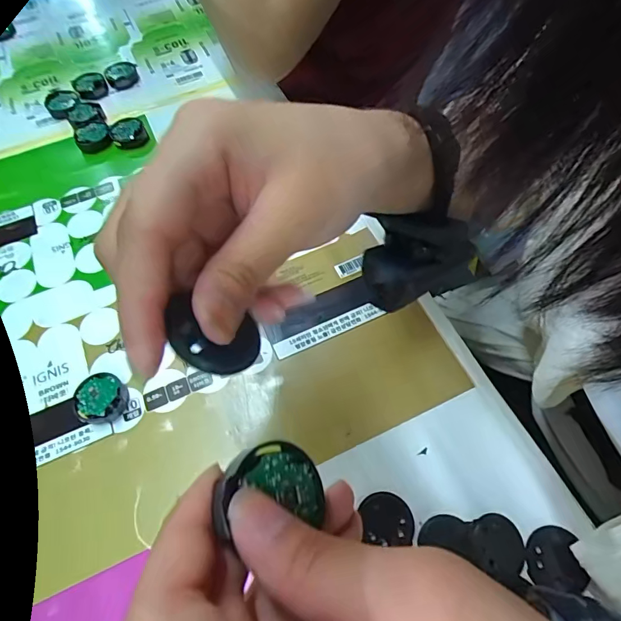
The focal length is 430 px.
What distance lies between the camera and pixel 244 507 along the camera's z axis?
0.102 m

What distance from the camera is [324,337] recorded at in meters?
0.282

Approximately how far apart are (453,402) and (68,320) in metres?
0.259

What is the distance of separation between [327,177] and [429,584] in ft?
0.359

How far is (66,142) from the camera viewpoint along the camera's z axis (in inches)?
14.87

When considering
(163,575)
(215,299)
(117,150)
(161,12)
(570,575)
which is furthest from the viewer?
(161,12)

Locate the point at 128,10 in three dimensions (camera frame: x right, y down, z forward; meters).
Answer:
(-0.209, -0.344, 0.496)

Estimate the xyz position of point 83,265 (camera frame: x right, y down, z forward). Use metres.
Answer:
(-0.168, -0.033, 0.319)

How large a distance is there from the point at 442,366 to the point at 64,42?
1.703 ft

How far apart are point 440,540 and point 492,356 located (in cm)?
14.7

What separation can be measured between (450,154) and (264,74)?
22.6 centimetres

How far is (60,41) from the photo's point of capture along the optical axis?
472 mm

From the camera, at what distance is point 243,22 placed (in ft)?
1.006

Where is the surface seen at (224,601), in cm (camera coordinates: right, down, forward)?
(-1.9, 6.5, 9.6)

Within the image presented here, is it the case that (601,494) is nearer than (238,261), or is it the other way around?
(238,261)

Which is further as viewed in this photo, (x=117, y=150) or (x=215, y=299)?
(x=117, y=150)

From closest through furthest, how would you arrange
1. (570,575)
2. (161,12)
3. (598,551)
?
(598,551) → (570,575) → (161,12)

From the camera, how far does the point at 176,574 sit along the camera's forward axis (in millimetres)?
89

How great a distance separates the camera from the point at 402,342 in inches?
11.17

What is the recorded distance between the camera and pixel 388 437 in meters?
0.249

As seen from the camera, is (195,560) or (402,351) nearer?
(195,560)

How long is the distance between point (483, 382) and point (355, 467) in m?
0.094

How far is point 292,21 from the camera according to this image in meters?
0.321
